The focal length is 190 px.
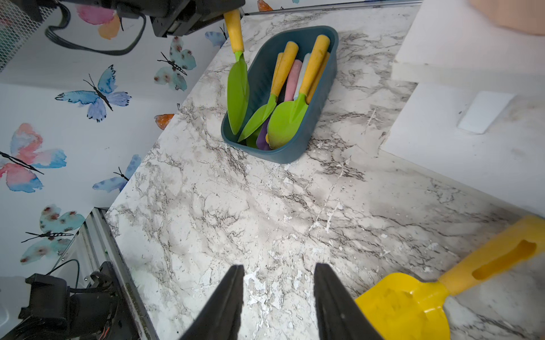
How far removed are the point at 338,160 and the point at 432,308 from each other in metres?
0.192

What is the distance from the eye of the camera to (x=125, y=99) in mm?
532

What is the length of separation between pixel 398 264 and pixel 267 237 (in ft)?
0.574

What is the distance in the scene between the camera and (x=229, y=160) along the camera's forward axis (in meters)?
0.403

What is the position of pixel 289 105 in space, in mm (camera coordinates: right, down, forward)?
(29, -107, 346)

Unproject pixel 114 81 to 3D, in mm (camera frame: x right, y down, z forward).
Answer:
(-419, -214, 501)

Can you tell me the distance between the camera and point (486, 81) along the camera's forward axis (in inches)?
4.68

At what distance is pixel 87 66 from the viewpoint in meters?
0.456

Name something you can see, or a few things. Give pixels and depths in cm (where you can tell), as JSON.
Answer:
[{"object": "storage box", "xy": [283, 156], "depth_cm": 29.0}, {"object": "yellow scoop", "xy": [406, 306], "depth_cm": 20.5}, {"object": "shovel", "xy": [237, 91]}]

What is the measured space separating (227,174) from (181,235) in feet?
0.479

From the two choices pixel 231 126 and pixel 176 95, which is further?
pixel 176 95

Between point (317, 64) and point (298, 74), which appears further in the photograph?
point (298, 74)

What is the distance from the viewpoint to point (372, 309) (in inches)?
8.24

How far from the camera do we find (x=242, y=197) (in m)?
0.353

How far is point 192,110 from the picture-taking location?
0.536 m

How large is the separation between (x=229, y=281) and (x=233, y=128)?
0.950 ft

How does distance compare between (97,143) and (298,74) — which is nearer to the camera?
(298,74)

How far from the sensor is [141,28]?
50.3cm
